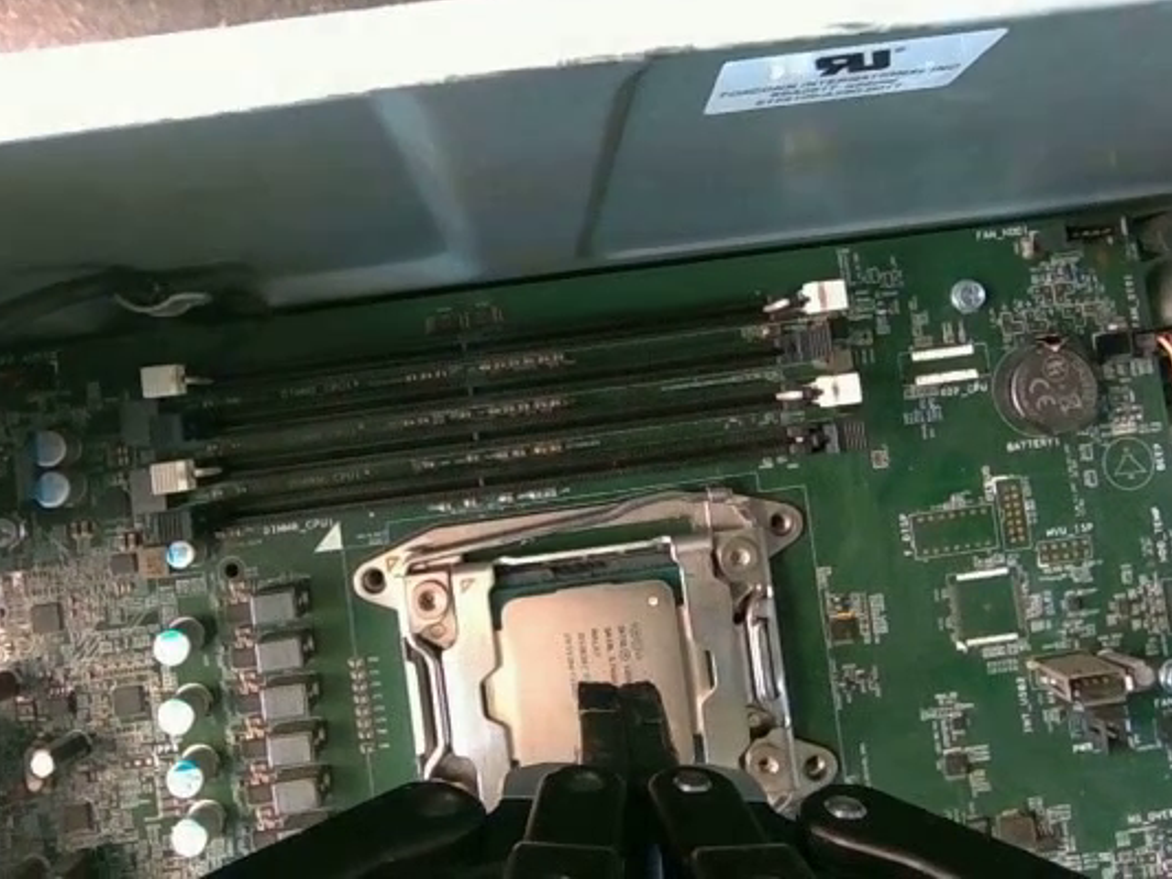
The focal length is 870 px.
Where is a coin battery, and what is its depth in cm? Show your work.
Location: (1045, 387)
Edges: (1002, 412), (1092, 367)
Size in the image = √((1092 − 1002)² + (412 − 367)²) = 101 px
Real size ≈ 2.3 cm
Depth = focal length × real size ÷ size in the image = 870 × 2.3 ÷ 101 = 19.8 cm
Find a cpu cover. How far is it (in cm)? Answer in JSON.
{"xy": [731, 627], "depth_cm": 19.2}
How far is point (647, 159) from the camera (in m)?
0.123
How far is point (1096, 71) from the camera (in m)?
0.109
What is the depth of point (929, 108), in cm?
11.4
